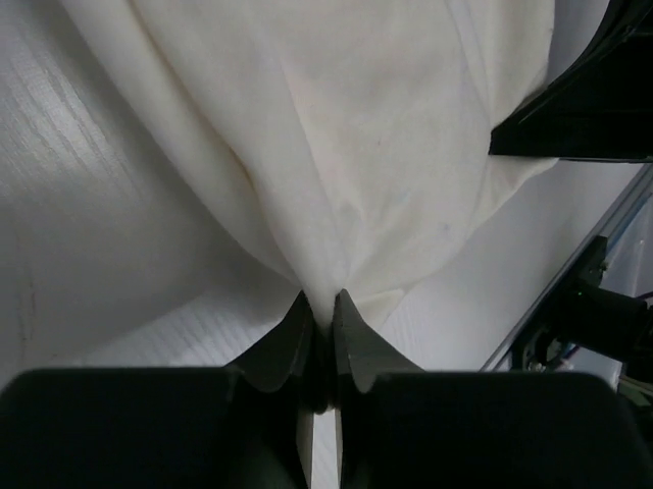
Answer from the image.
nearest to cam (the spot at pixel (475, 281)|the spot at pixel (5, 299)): spot at pixel (5, 299)
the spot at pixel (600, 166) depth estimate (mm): 398
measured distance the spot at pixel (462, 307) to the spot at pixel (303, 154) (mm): 176
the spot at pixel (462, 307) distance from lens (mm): 265
